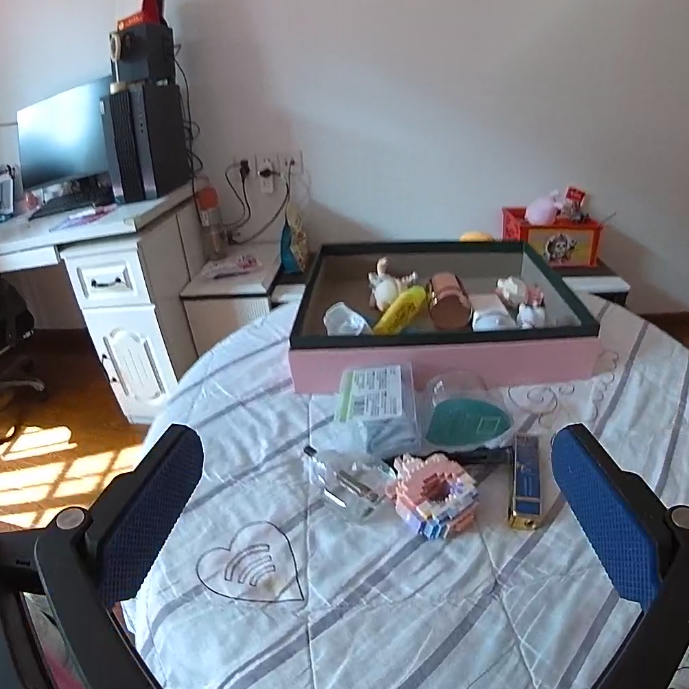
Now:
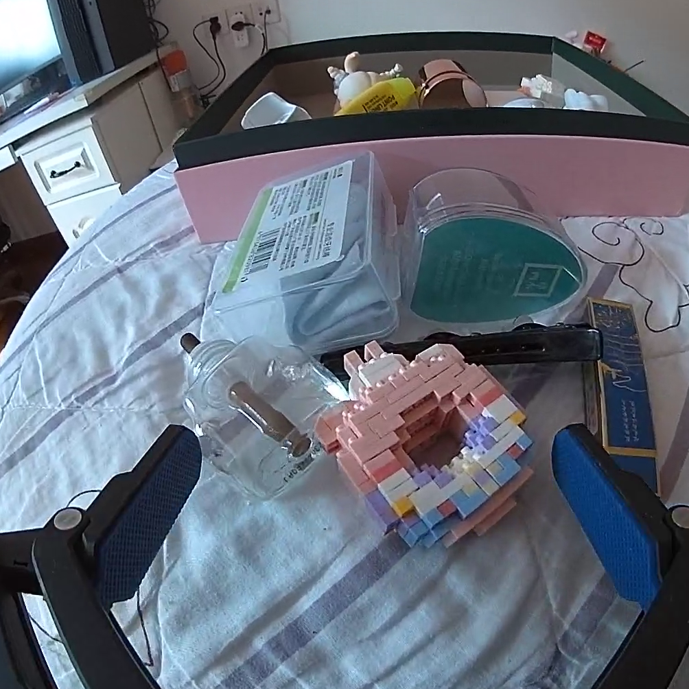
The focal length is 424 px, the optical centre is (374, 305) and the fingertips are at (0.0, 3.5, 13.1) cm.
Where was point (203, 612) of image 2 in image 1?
[333, 569]
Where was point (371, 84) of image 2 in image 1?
[398, 293]
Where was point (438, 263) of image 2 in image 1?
[439, 417]
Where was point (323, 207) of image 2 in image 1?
[388, 389]
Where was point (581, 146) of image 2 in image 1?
[524, 347]
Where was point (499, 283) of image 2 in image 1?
[468, 427]
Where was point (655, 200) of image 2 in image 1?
[572, 371]
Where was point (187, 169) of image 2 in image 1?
[294, 350]
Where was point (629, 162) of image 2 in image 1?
[554, 353]
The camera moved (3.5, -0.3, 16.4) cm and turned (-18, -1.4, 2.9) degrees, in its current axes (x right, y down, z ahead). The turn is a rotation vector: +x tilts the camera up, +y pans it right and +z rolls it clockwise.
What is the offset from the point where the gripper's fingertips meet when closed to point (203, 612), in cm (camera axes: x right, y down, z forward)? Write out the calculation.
Same point in image 1: (333, 569)
Lens distortion: noticeable, but triangulation still works here
Corrected for the turn = (333, 569) rotated by (18, 1.4, -2.9) degrees = (357, 411)
Disparity in y = 411 − 612 = -201 px
Pixels from centre = 411 − 305 = 106 px
Depth = (focal length × move down − pixels from centre × move ahead) / disparity = (424 × (-0.3) − 106 × 16.4) / (-201) = (-127.2 − 1738.4) / (-201) = -1865.6 / (-201) = 9.3 cm
Right of the camera ≈ -5.0 cm
Down from the camera ≈ 9.0 cm
Offset = (right, down, depth) − fingertips = (-5.0, 9.0, 9.3) − (0.0, 3.5, 13.1) = (-5.0, 5.5, -3.8) cm
If I closed now, would that point be between the fingertips? no
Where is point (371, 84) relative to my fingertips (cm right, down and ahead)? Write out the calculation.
Same point in image 1: (398, 293)
Lens distortion: too large to triangulate
Depth ≈ 27.2 cm
Right of the camera ≈ -0.2 cm
Down from the camera ≈ -15.7 cm
Offset = (right, down, depth) − fingertips = (-0.2, -15.7, 27.2) − (0.0, 3.5, 13.1) = (-0.2, -19.2, 14.1) cm
If I closed now, would that point be between the fingertips? no
